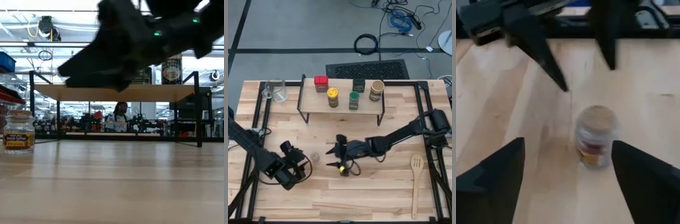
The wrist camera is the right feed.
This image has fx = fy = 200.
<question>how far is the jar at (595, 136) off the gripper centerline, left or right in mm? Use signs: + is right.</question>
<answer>+28</answer>
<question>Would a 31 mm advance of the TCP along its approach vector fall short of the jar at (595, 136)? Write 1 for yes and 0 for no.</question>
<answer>1</answer>
